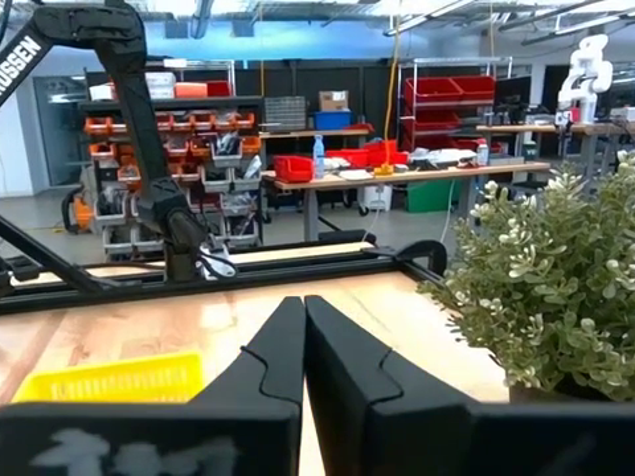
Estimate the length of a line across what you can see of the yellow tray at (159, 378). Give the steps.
True size ≈ 15.0 cm
Opposite edges: (17, 392), (201, 376)
Size in the image = √((201 − 17)² + (392 − 376)²) = 185 px
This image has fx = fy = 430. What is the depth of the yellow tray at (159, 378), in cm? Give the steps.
Depth = focal length × true size / size in the image = 430 × 15.0 / 185 = 34.9 cm
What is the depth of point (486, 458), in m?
0.035
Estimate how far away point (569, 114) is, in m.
3.048
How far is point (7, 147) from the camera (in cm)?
473.8
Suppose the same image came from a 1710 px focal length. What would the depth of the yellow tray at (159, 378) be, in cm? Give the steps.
Depth = focal length × true size / size in the image = 1710 × 15.0 / 185 = 138.6 cm
